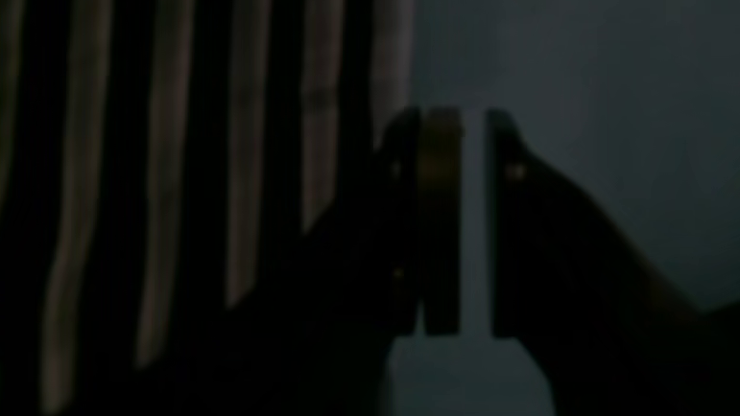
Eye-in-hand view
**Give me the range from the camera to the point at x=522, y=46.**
about 0.202 m

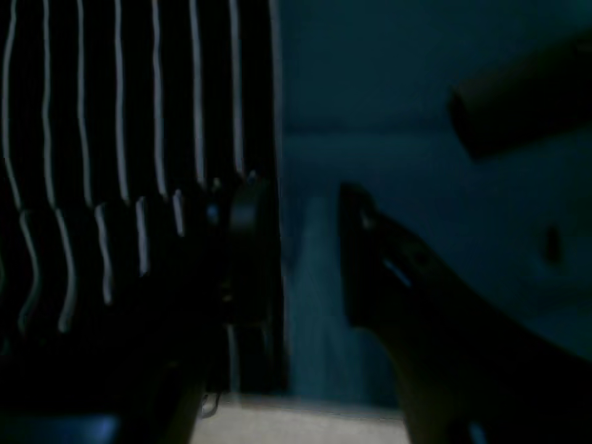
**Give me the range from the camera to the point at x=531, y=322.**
about 0.195 m

